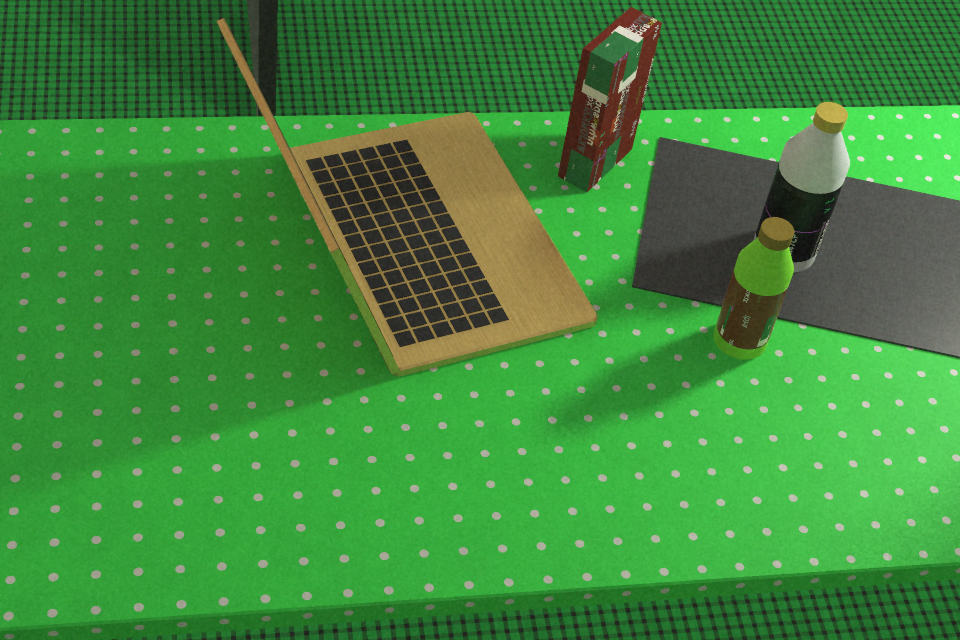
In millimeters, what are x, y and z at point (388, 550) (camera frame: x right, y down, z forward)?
(-77, 194, 1375)

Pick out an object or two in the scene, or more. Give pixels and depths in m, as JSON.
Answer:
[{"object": "bottle", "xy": [756, 292], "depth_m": 1.495}]

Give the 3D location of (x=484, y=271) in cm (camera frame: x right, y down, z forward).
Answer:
(0.4, -4.7, 158.7)

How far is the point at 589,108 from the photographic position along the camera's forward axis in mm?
1622

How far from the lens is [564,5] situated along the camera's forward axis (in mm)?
3271

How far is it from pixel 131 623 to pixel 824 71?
226.0cm

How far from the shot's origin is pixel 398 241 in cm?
160.0

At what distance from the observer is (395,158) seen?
1679mm

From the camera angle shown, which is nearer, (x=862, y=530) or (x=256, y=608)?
(x=256, y=608)

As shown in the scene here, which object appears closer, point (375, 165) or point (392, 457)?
point (392, 457)

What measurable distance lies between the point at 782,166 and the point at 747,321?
0.533 ft

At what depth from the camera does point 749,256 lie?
1.487 m

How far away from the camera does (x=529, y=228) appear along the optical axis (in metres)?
1.633

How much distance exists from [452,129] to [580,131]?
0.149 metres

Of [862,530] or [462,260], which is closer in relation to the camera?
[862,530]

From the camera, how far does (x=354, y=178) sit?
65.08 inches

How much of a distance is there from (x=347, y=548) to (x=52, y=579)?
240mm

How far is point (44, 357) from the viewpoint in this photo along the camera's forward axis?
147.3cm
